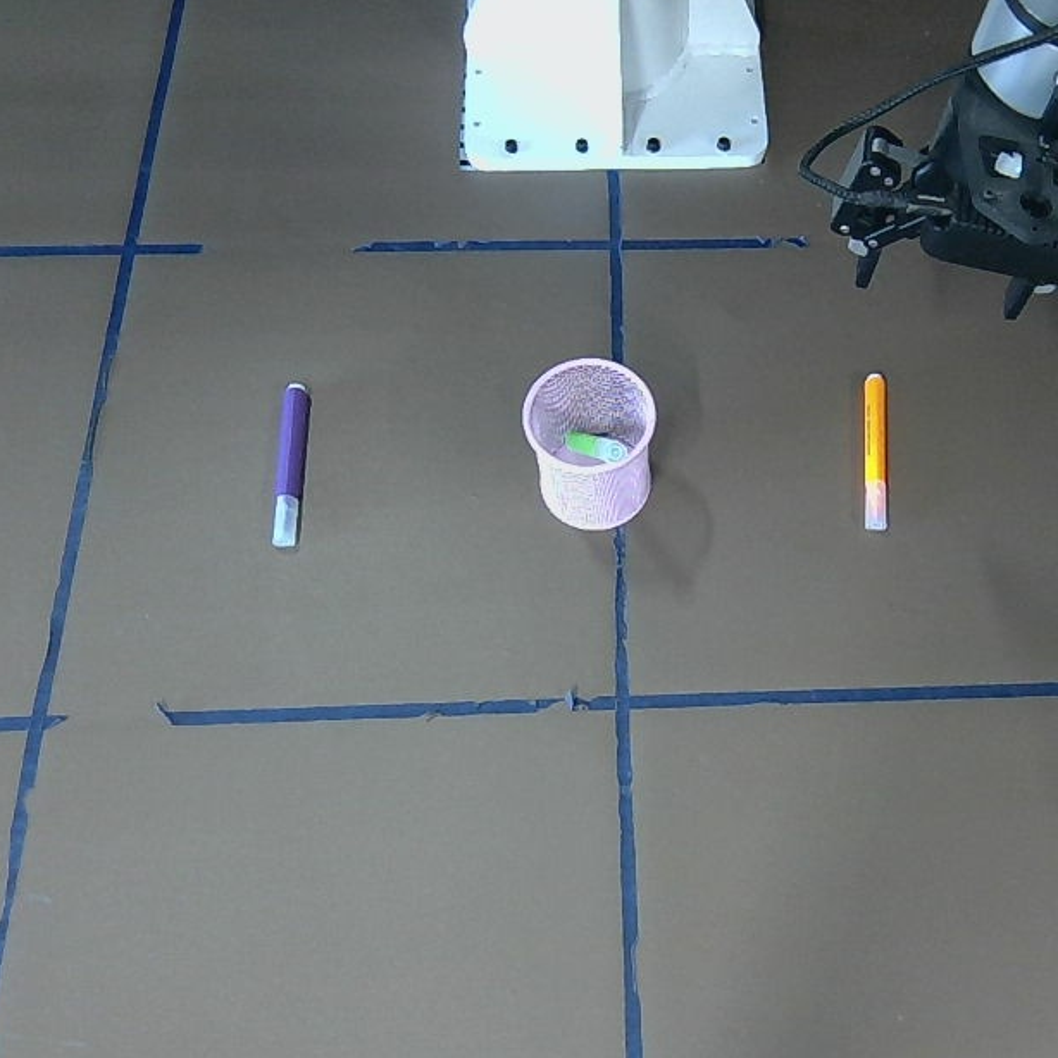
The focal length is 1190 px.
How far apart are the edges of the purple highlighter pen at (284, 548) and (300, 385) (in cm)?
13.3
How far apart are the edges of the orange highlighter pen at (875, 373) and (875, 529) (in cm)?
13.1
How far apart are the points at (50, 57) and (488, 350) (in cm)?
50.6
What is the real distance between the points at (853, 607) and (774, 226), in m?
0.353
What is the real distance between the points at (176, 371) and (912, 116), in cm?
66.5
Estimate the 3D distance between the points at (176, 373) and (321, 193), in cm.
20.4
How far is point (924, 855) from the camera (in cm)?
80.2
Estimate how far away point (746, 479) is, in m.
0.906
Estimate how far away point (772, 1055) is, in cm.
74.5
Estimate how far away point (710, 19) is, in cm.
104.9
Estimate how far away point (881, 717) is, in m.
0.841
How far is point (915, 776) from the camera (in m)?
0.819
